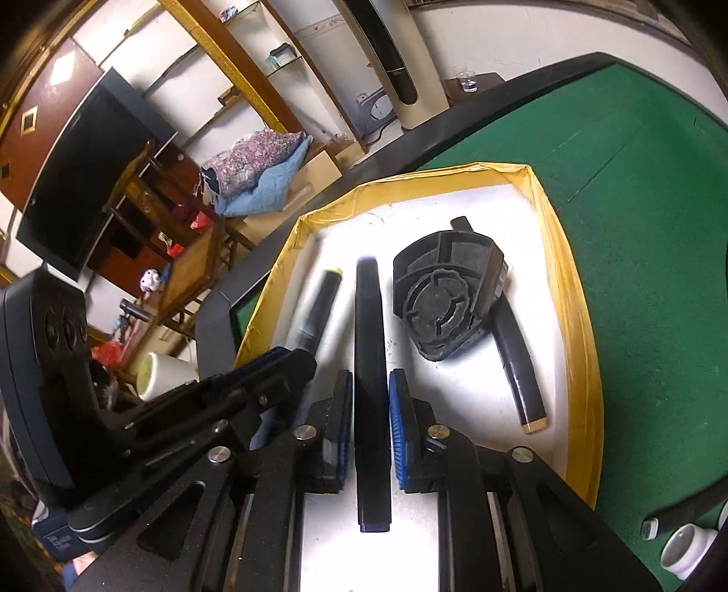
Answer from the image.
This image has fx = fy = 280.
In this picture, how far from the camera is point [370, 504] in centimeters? 9.0
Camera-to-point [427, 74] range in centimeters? 119.6
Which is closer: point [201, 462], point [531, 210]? point [201, 462]
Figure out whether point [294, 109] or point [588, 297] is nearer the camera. point [588, 297]
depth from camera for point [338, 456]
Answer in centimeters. 7.2
